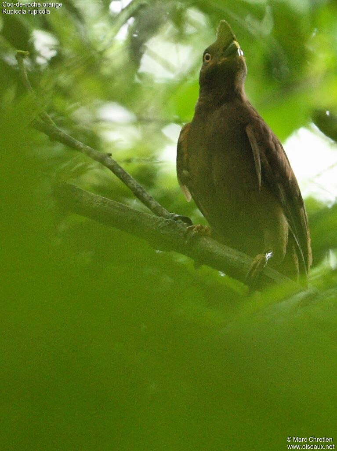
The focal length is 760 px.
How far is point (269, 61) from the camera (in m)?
0.882
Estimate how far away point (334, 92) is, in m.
0.880
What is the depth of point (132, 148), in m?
0.747
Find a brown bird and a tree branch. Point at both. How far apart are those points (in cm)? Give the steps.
Brown bird: at (241, 168), depth ≈ 78.2 cm
Tree branch: at (139, 220), depth ≈ 63.8 cm
Gap in the image plane ≈ 11.3 cm
Depth gap = 78.2 - 63.8 = 14.4 cm
Distance = √(gap in the image plane² + depth gap²) = √(11.3² + 14.4²) = 18.3 cm
